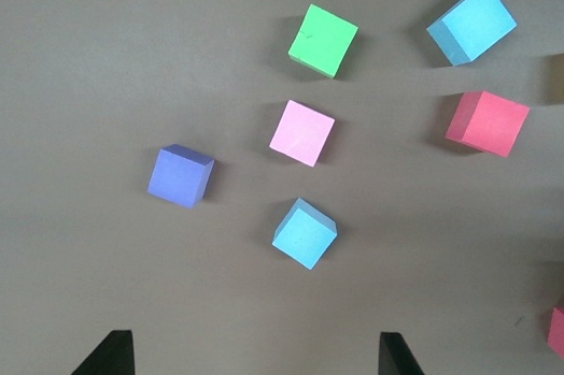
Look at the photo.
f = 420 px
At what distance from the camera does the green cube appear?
47.2 cm

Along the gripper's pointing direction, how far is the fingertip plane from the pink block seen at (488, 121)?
33.4 cm

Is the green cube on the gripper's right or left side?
right

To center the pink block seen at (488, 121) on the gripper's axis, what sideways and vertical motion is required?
right 25.1 cm / up 12.4 cm

